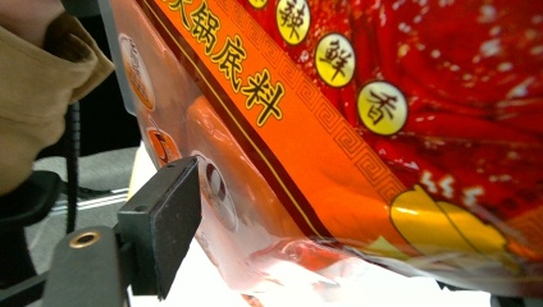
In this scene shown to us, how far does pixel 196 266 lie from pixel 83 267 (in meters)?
0.214

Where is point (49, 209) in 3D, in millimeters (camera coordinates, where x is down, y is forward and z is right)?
(68, 334, -268)

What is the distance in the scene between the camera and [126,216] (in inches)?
2.73

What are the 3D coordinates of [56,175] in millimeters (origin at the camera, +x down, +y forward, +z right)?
(29, 358, -278)

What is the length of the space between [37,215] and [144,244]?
1.160 ft

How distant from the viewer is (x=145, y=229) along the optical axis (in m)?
0.070

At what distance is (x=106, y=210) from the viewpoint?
1.251m

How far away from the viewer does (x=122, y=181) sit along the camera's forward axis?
4.549 ft

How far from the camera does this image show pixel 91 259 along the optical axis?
0.059 metres

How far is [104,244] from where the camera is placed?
6.3 centimetres

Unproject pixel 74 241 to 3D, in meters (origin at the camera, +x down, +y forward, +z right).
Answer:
(0.020, 0.064, -0.046)

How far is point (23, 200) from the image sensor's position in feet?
1.078

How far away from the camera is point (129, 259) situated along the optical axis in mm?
68

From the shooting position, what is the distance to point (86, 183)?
138.2cm
